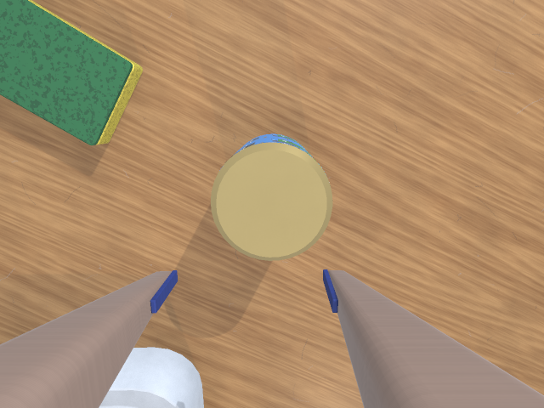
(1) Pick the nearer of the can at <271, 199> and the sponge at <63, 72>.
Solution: the can
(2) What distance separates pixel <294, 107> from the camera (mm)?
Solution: 299 mm
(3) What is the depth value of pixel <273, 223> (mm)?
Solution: 209 mm
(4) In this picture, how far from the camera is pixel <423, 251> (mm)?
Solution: 330 mm
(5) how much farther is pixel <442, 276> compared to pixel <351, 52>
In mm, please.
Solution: 48 mm
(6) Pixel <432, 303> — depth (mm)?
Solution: 343 mm
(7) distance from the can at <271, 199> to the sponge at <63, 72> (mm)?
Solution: 198 mm
